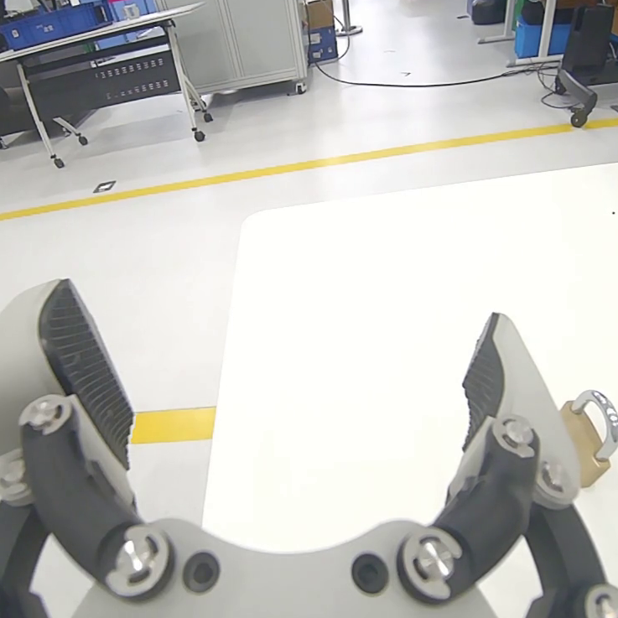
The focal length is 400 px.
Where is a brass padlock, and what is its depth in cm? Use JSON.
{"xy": [595, 451], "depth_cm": 24.1}
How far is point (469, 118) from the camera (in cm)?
218.9
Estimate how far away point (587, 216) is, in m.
0.414
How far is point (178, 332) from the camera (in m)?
1.375
